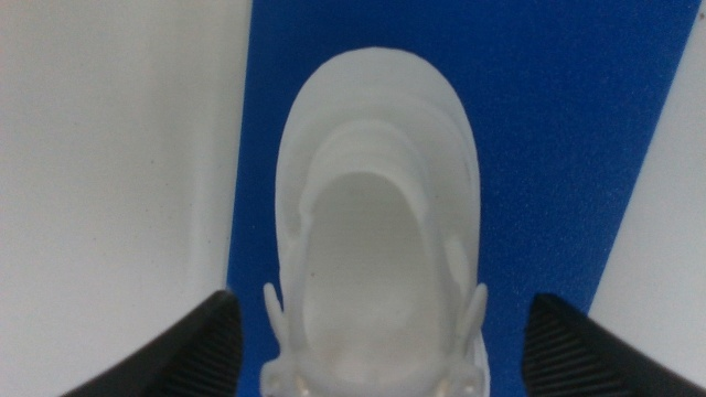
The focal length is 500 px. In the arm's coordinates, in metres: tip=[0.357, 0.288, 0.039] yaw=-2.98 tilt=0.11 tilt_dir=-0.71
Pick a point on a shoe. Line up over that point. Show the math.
Shoe: at (375, 221)
Where the gripper would land: (378, 301)
Gap right in the image ≈ 0.000 m
Gap up in the image ≈ 0.022 m
Image right, in the arm's axes = (cos(yaw), sin(yaw)) = (cos(-2.98), sin(-2.98)) = (-0.987, -0.161)
Image up, in the arm's axes = (-sin(yaw), cos(yaw)) = (0.161, -0.987)
Move = gap right × image right + gap up × image up = 0.000 × (-0.987, -0.161) + 0.022 × (0.161, -0.987) = (0.004, -0.022) m
New position = tip + move = (0.357, 0.288) + (0.004, -0.022) = (0.361, 0.266) m
Distance to move = √(0.004² + (-0.022)²) = 0.022 m
Lined up before moving (within 0.02 m)? 0.022 ≥ 0.02, so no
